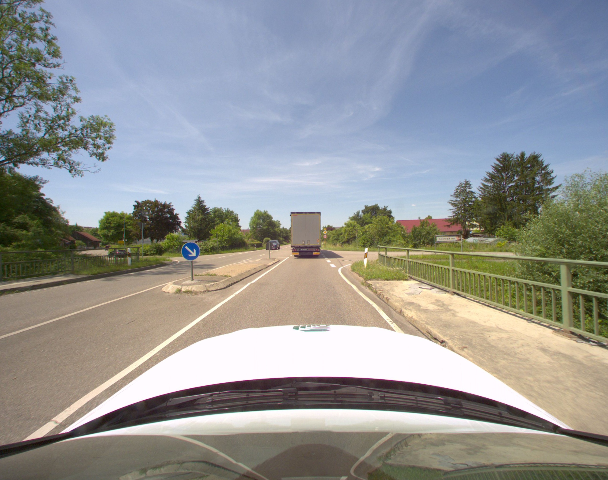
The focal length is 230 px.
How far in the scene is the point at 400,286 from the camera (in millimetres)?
6278

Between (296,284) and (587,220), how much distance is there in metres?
9.21

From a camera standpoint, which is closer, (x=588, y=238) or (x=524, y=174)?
(x=588, y=238)

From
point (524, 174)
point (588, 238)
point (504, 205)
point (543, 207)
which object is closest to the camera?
point (588, 238)

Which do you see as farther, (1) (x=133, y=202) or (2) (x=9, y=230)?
(1) (x=133, y=202)

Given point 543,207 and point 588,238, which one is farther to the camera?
point 543,207

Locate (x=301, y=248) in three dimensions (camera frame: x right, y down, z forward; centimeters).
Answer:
(-65, 99, 2239)

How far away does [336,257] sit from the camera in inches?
804

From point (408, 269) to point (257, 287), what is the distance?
503cm

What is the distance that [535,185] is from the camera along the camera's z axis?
5505 cm

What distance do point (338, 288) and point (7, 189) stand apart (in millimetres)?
23148

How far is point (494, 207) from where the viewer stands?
5775 cm

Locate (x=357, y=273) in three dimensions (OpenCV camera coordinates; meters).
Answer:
(1.98, 1.39, 9.19)

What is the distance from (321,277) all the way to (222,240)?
98.7ft

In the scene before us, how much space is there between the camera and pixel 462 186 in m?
78.7

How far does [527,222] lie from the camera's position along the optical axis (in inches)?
323

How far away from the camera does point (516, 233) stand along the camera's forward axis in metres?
8.04

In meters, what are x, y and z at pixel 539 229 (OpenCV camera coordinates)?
(7.18, -0.27, 7.06)

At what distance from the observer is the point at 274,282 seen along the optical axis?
8.34m

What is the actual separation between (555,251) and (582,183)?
3.07 metres

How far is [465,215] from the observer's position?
7799 centimetres

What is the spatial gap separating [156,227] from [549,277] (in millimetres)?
62917

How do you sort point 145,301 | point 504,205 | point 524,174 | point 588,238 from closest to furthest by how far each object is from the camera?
point 145,301 < point 588,238 < point 524,174 < point 504,205
